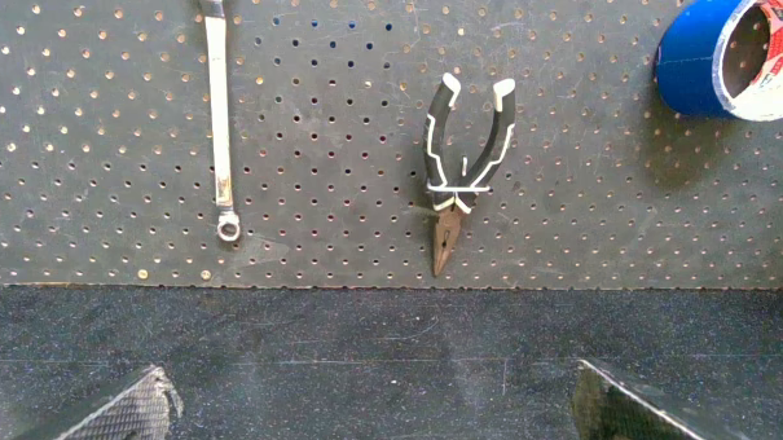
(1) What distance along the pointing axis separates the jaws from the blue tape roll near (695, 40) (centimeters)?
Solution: 25 cm
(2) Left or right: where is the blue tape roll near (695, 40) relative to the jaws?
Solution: right
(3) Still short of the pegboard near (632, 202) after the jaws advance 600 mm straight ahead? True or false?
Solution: false
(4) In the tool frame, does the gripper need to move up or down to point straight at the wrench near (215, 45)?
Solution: up
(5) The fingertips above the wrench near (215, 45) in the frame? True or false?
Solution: false
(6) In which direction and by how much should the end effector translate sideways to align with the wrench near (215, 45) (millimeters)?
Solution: left: 112 mm
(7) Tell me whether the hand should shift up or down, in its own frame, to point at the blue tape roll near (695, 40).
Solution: up
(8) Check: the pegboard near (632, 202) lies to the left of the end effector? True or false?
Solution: false
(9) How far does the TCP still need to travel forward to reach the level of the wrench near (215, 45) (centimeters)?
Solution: 23 cm
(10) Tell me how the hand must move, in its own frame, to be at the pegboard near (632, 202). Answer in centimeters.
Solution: right: 21 cm / down: 6 cm / forward: 27 cm
